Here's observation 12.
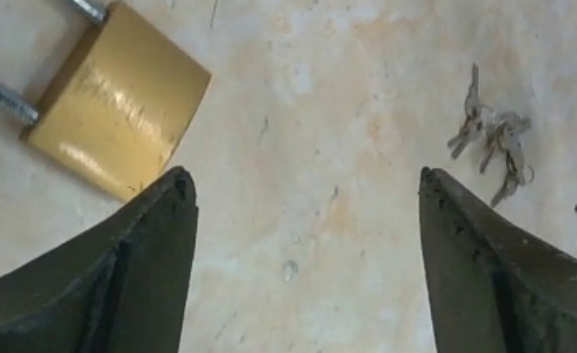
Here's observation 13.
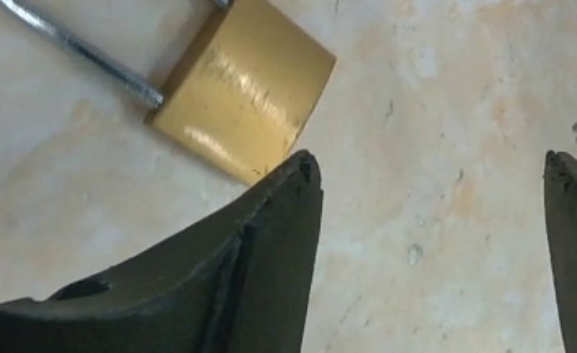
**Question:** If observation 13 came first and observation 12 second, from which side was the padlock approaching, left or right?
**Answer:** Right.

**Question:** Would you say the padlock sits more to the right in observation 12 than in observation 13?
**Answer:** No.

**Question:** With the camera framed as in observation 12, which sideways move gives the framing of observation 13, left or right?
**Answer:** Left.

